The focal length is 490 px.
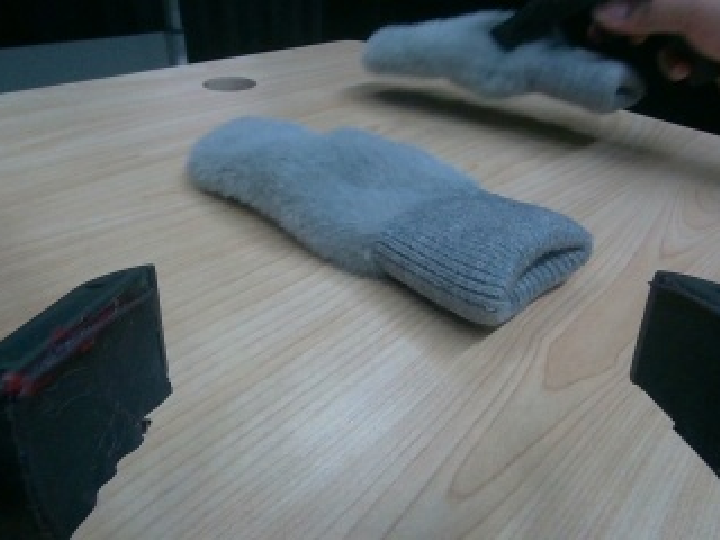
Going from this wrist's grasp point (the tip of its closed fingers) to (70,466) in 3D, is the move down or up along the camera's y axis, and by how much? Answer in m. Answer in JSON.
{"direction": "down", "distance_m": 0.018}

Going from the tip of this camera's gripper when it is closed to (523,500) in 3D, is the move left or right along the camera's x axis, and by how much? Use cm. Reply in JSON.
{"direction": "right", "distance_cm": 3.9}

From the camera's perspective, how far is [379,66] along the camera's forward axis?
426mm

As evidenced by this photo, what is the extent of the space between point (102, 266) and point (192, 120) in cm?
19.9

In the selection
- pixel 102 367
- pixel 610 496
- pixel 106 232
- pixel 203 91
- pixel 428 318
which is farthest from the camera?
pixel 203 91

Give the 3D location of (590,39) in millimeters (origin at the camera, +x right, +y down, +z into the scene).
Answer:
(160, -160, 338)

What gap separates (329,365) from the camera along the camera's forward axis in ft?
0.589

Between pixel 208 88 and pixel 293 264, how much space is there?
294 millimetres

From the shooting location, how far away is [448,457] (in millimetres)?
151

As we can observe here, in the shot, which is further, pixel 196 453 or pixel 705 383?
pixel 196 453

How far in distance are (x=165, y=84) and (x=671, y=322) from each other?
0.476m

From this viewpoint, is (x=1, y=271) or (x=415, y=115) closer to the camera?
(x=1, y=271)

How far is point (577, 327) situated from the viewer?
20.5cm

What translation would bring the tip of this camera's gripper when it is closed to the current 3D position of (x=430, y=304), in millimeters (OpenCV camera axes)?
(22, 7, 98)

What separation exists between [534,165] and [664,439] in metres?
0.225

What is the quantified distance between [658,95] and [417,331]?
1.390ft

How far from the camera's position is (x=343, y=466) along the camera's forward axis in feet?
0.481

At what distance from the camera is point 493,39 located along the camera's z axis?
369 millimetres

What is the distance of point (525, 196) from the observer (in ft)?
0.995

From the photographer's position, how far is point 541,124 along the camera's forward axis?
0.417m

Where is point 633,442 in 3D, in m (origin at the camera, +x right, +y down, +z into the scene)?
(0.089, 0.056, 0.159)

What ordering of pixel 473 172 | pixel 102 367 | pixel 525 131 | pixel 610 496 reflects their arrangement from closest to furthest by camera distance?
pixel 102 367 → pixel 610 496 → pixel 473 172 → pixel 525 131

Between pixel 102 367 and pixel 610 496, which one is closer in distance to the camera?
pixel 102 367

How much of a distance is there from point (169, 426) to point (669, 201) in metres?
0.312

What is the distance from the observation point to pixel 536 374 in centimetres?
18.2

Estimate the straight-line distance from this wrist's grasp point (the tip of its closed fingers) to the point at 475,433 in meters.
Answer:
0.071

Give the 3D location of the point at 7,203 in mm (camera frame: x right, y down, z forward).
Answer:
(-192, -36, 261)
